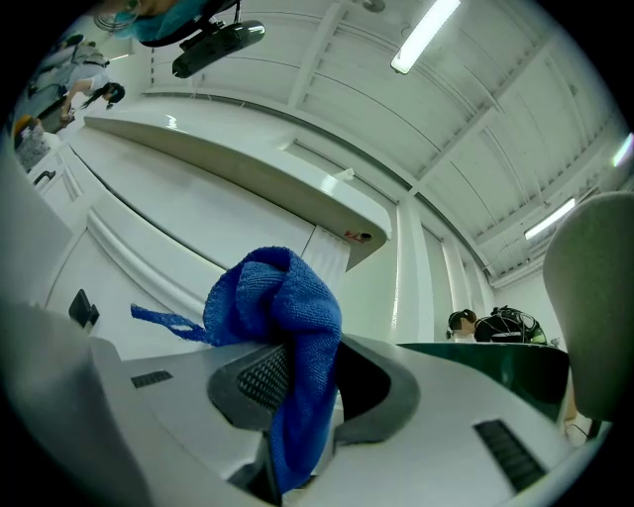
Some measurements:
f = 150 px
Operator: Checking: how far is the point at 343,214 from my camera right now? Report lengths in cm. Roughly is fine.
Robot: about 16cm
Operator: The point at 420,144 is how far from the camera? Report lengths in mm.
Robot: about 1462mm
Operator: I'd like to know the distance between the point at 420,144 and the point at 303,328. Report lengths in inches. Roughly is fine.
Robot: about 98in
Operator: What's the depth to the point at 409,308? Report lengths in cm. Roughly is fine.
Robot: about 105cm
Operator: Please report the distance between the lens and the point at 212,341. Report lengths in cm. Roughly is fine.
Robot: about 7cm
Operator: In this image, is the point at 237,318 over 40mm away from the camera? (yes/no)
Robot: yes
